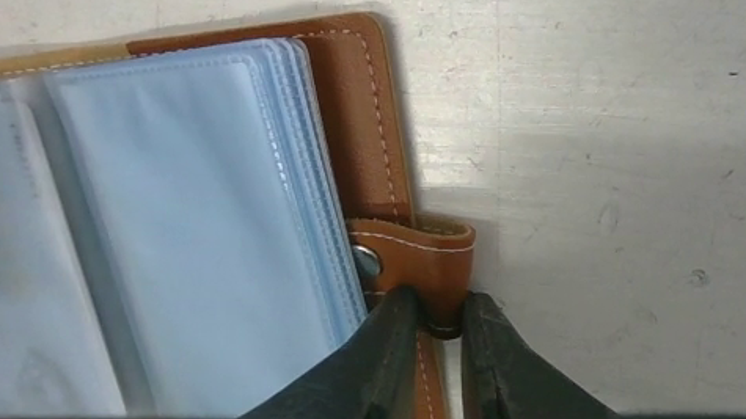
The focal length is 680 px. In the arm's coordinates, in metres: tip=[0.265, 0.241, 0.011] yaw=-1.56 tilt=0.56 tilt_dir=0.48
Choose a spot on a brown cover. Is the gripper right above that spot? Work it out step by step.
Brown cover: at (420, 245)
Where the gripper would land: (436, 305)
Error right in the image ≈ -0.002 m
Error up in the image ≈ 0.017 m
Image right, in the arm's axes = (cos(yaw), sin(yaw)) = (cos(-1.56), sin(-1.56)) = (0.011, -1.000)
Image up, in the arm's axes = (-sin(yaw), cos(yaw)) = (1.000, 0.011)
Move = error right × image right + error up × image up = -0.002 × (0.011, -1.000) + 0.017 × (1.000, 0.011) = (0.017, 0.002) m
Goal = tip + move = (0.265, 0.241) + (0.017, 0.002) = (0.282, 0.243) m
Distance to move = √(0.017² + 0.002²) = 0.017 m
Lined up (within 0.02 m)? 0.017 < 0.02, so yes
